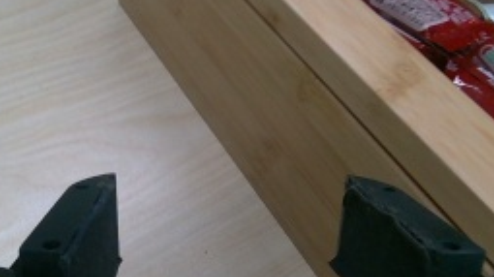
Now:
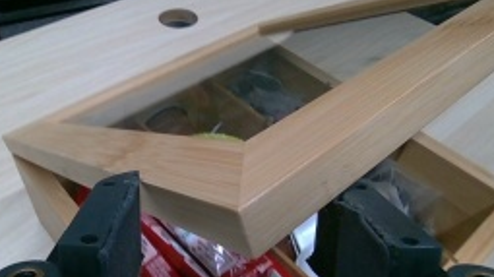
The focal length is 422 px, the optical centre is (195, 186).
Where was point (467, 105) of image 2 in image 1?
out of view
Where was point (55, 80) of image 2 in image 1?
out of view
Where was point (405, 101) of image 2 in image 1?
out of view
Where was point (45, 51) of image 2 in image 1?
out of view
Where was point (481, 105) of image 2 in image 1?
out of view
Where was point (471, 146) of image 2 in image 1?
out of view
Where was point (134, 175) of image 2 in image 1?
moved
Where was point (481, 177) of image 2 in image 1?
out of view
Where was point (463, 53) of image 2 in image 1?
out of view
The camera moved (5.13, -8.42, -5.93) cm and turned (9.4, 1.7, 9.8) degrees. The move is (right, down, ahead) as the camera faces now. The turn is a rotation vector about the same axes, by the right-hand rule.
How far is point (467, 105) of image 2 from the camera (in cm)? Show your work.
In image 1: out of view, so can't triangulate
Depth ≈ 42.7 cm
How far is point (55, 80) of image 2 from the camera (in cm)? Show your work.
In image 1: out of view, so can't triangulate
Depth ≈ 43.6 cm
